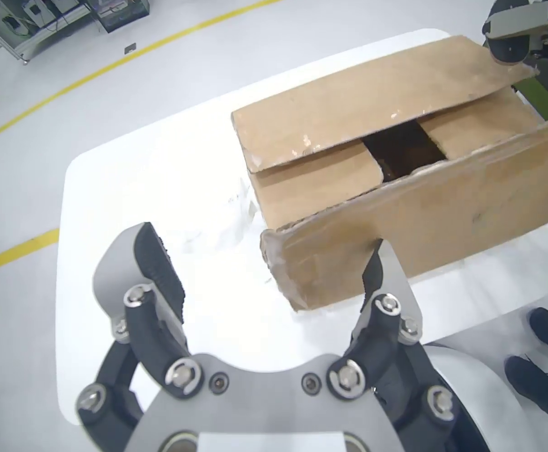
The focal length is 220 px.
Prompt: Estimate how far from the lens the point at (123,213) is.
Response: Estimated at 0.44m.

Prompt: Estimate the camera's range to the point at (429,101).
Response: 0.20m or so.

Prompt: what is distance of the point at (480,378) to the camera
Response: Maybe 0.49m.

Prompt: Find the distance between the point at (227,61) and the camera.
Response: 1.49m, roughly.

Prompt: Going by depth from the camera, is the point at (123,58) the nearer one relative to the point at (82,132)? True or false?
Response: false

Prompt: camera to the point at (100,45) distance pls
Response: The camera is 1.85m from the point at (100,45).

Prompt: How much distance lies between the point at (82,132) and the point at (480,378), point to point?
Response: Estimated: 2.39m.

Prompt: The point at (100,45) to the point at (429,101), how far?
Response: It comes to 2.88m.

